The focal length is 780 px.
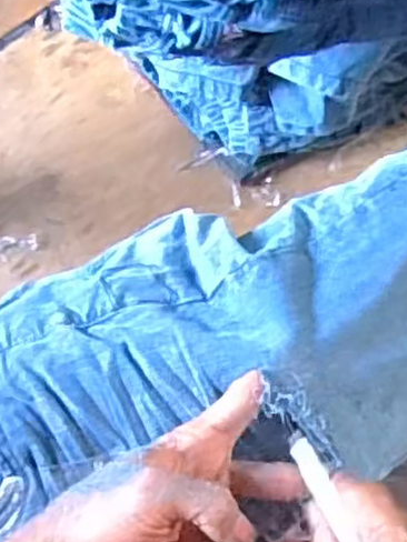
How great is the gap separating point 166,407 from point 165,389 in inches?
0.45

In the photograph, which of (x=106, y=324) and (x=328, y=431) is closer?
(x=328, y=431)

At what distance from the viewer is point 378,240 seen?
0.451m

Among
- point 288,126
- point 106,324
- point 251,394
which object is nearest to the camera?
point 251,394

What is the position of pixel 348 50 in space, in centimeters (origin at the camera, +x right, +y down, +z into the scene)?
(16.4, -24.5, 89.7)

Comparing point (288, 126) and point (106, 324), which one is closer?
point (106, 324)

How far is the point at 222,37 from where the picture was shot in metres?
0.680

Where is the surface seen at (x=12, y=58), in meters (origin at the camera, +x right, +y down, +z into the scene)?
(-0.328, -0.365, 1.421)

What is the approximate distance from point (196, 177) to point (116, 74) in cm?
22.4

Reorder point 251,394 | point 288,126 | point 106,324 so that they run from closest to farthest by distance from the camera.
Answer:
point 251,394, point 106,324, point 288,126

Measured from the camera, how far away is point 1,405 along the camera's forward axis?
17.62 inches

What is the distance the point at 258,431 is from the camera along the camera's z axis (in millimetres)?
432

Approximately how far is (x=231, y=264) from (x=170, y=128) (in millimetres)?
1052

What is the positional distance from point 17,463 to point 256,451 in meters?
0.136

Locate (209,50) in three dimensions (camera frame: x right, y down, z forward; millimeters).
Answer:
(6, -188, 697)

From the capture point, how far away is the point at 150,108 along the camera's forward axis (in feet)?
4.772

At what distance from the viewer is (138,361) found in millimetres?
433

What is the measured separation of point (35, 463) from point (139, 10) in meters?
0.390

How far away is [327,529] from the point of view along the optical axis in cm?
35.4

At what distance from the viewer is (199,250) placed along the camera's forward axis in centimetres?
47.0

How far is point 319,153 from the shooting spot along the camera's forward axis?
139.8cm

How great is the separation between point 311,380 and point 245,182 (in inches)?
39.55
